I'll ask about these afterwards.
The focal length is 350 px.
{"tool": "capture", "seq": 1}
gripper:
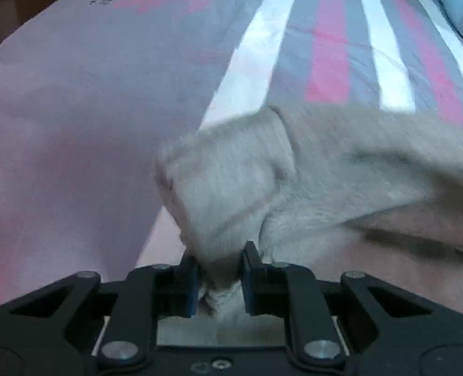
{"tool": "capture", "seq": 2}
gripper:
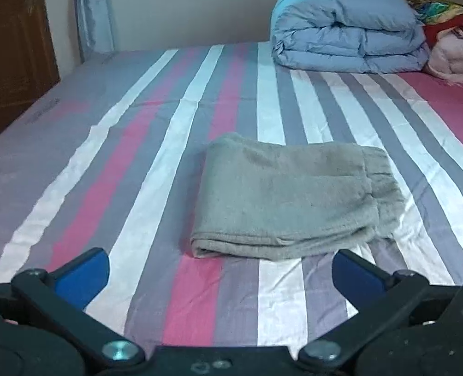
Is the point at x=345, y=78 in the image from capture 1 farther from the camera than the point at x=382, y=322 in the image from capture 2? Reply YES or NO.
YES
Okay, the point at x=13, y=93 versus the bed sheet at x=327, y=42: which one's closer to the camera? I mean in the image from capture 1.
the point at x=13, y=93
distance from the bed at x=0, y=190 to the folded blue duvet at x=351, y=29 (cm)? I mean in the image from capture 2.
106.3 cm
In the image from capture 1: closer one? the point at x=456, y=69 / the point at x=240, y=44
the point at x=240, y=44
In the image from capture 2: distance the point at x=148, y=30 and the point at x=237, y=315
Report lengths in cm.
177.6 cm
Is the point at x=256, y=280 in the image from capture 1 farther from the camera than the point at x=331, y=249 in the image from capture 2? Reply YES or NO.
NO
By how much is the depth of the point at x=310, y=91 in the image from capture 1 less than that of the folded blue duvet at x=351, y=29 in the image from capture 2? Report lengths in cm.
56.3 cm
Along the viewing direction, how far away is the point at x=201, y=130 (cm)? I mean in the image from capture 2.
71.9 cm
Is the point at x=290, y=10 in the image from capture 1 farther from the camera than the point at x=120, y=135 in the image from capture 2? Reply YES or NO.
NO
